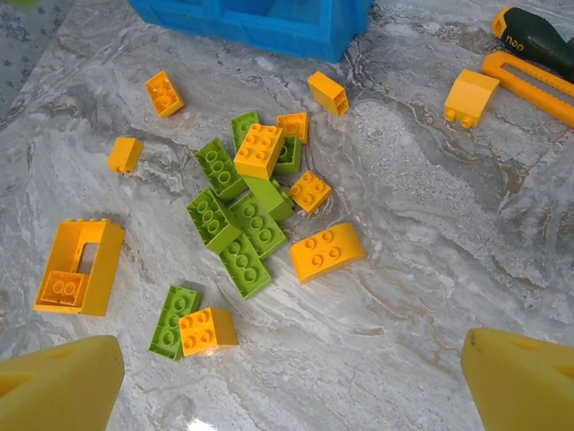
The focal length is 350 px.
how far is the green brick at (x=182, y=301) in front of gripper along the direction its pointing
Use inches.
The approach-axis offset between the TCP and the green brick at (x=182, y=301) is 7.9 in.

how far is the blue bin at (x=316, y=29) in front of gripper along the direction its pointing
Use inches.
The approach-axis offset between the TCP and the blue bin at (x=316, y=29) is 12.2 in.

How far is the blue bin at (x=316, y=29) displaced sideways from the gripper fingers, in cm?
The TCP must translate sideways to align with the blue bin at (x=316, y=29), by 2.7 cm right.

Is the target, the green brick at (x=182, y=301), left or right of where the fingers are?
In the photo, the green brick at (x=182, y=301) is found to the left of the gripper.

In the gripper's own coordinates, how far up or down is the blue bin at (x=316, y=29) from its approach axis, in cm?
The up/down offset of the blue bin at (x=316, y=29) from the tool axis, in the gripper's frame, is 9.1 cm up.

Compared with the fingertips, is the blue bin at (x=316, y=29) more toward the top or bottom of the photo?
The blue bin at (x=316, y=29) is closer to the top edge than the fingertips.

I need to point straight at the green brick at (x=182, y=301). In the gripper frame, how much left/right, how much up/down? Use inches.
The in-plane displacement from the gripper axis to the green brick at (x=182, y=301) amounts to 4.0 in left and 5.8 in down.

